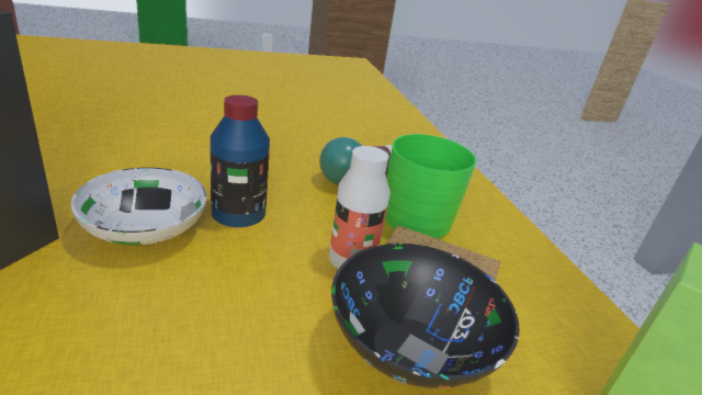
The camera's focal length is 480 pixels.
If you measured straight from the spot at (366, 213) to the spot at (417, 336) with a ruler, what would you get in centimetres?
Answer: 10.5
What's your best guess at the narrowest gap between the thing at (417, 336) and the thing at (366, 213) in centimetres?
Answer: 2.5
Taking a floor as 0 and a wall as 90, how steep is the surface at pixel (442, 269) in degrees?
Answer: 62
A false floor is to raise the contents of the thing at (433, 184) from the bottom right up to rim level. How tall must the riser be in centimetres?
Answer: 7.7
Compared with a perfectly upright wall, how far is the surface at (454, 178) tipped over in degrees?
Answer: 1
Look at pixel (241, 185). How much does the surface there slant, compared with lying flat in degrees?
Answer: 90
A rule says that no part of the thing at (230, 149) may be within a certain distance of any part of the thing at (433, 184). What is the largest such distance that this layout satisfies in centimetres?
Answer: 12.1
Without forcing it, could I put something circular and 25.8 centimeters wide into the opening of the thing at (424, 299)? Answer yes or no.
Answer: No.
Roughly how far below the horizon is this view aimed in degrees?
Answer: 30
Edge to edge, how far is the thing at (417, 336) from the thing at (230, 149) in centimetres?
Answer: 13.3
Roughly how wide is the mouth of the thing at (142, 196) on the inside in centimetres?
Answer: 10.6
